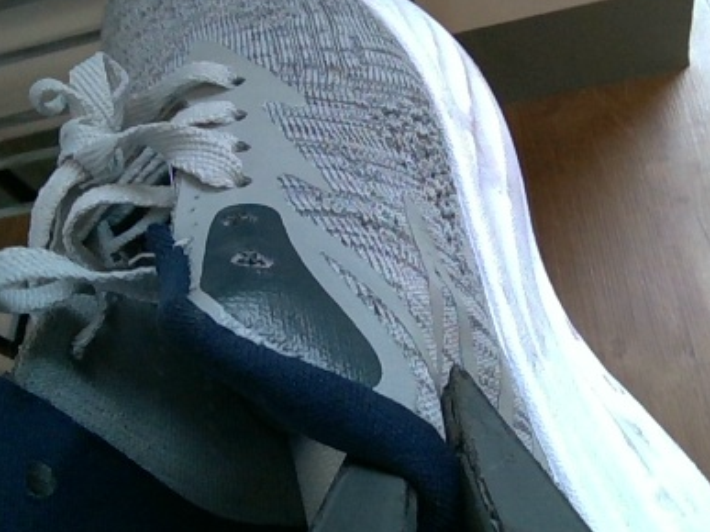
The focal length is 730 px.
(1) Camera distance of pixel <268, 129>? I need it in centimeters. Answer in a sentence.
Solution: It's roughly 13.0cm from the lens.
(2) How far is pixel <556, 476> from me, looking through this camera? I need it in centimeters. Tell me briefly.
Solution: Depth: 11.8cm.
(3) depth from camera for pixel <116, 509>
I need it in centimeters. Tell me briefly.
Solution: Close to 12.3cm.
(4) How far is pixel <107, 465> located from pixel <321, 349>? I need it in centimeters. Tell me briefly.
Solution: 6.0cm or so.
